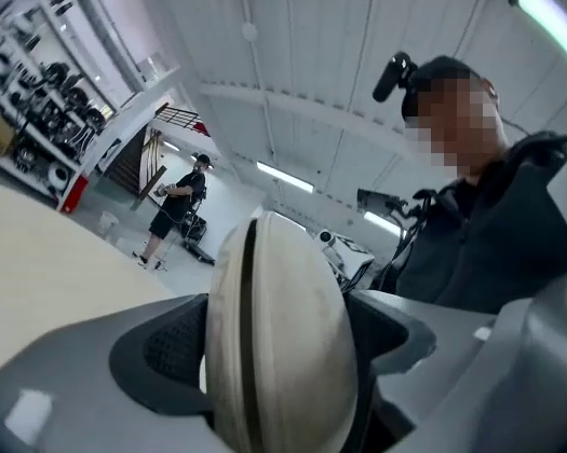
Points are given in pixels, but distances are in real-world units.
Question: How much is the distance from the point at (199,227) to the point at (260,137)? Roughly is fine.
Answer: 3.4 m.

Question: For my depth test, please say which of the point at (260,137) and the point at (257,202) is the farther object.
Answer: The point at (257,202).

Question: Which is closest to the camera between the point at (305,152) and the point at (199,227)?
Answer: The point at (305,152).

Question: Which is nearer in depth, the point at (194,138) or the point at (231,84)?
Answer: The point at (231,84).

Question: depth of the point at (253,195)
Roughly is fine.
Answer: 5.3 m.

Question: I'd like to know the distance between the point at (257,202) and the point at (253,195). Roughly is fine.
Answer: 0.3 m.

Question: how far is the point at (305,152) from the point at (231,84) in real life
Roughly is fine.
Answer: 1.7 m.

